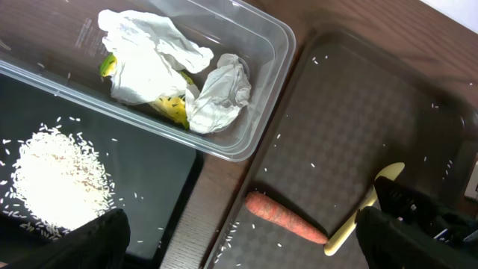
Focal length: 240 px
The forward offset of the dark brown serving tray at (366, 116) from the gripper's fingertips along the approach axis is 24.1 cm.
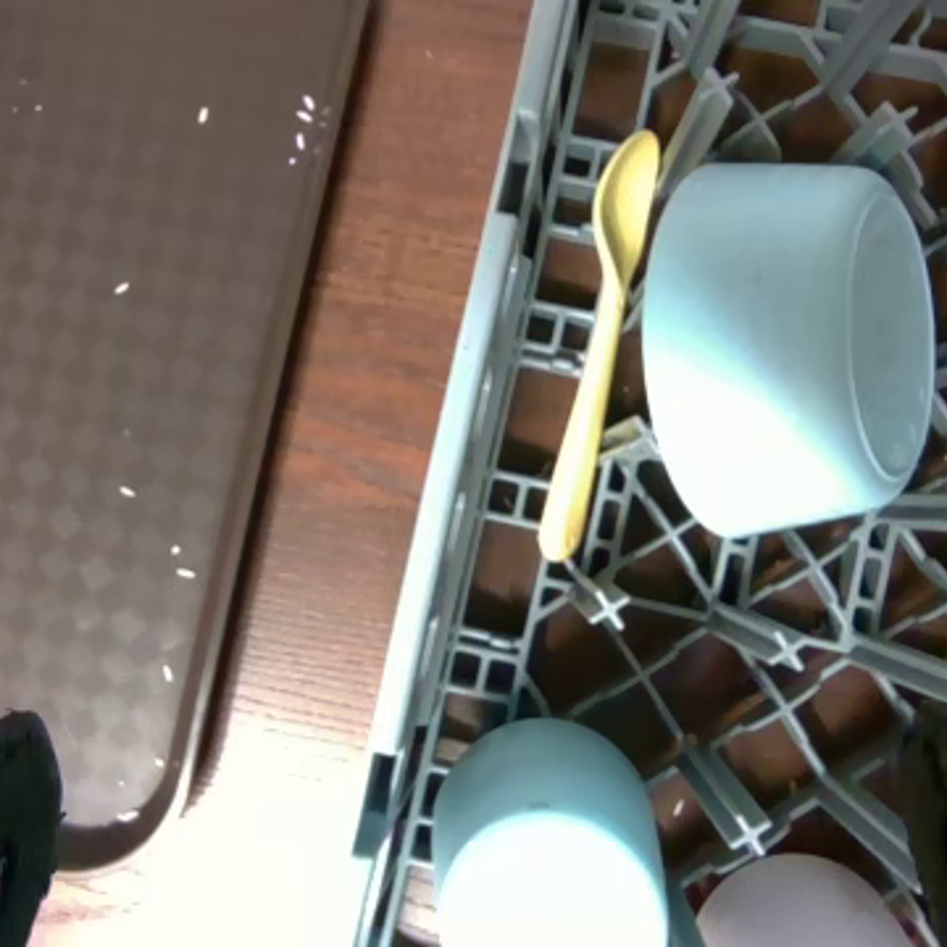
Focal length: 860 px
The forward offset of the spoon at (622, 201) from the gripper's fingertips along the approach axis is 25.3 cm.
